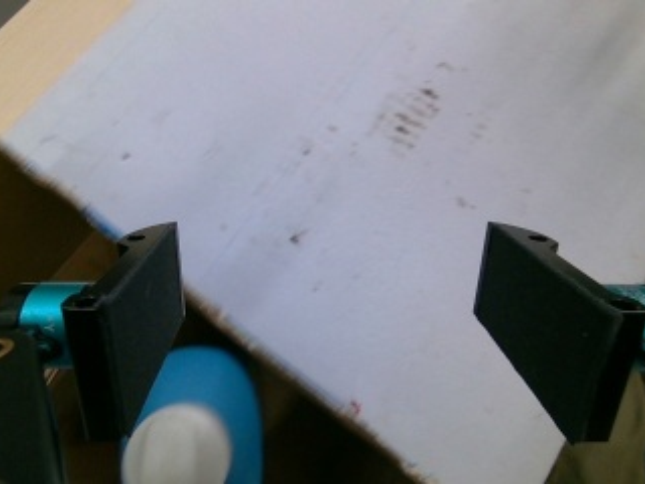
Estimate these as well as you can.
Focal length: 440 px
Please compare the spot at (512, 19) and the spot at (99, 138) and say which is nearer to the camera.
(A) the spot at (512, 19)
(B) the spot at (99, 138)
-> B
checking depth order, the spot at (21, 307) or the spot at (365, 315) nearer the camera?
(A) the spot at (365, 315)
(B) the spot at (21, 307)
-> B
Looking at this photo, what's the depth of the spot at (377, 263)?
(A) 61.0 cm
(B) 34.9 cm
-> B
